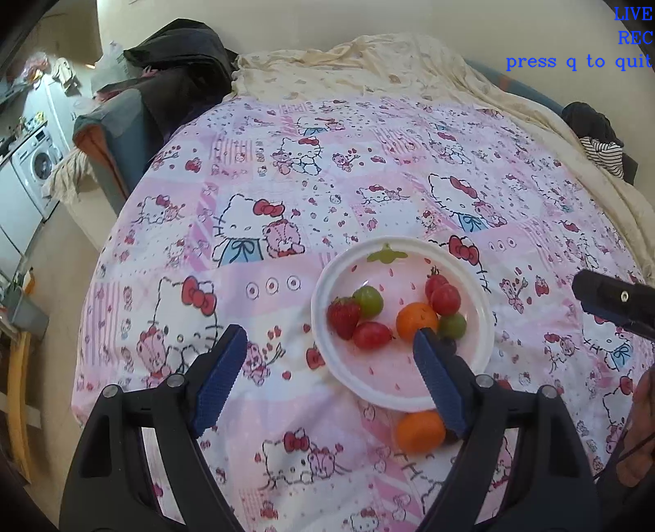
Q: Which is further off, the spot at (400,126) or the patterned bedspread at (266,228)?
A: the spot at (400,126)
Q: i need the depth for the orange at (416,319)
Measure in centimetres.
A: About 22.3cm from the camera.
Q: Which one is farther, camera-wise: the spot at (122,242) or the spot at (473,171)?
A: The spot at (473,171) is more distant.
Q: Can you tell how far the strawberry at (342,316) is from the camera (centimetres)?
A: Its depth is about 22.8cm.
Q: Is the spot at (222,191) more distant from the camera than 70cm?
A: no
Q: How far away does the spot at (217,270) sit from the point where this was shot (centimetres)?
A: Estimated at 25.4cm.
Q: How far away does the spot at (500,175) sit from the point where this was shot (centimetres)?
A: The depth is 42.0cm.
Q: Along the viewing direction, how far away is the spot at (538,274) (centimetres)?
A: The camera is 27.2cm from the spot at (538,274).
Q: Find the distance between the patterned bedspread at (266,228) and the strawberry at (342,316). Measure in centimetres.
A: The distance is about 14.2cm.
